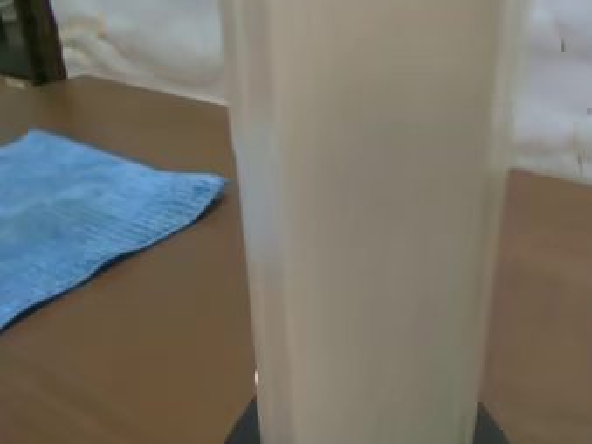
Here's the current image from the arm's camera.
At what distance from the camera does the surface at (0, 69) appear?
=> Approximately 1.110 m.
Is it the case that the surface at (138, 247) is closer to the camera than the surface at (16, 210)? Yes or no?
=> Yes.
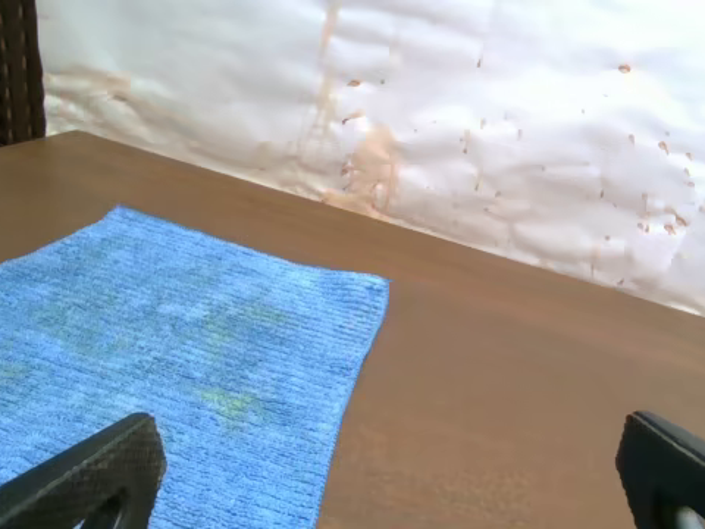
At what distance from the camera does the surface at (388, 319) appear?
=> Approximately 0.438 m.
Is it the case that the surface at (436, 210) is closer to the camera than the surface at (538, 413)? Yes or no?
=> No.
